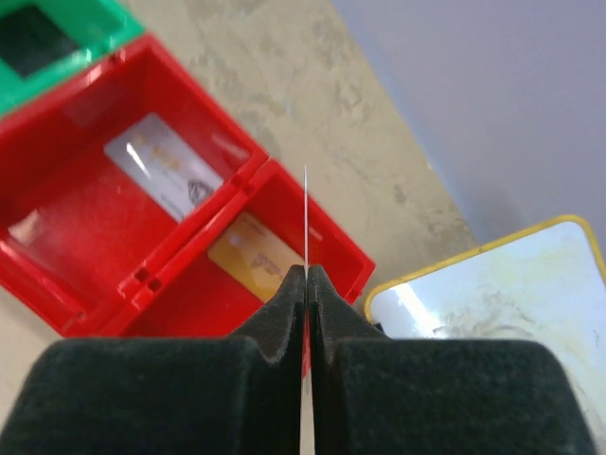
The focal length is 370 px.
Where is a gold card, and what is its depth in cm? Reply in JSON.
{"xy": [249, 251], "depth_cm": 33.1}
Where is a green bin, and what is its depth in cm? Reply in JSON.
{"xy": [51, 38], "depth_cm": 29.4}
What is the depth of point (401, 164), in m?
0.440
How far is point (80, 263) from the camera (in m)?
0.274
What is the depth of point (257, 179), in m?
0.267
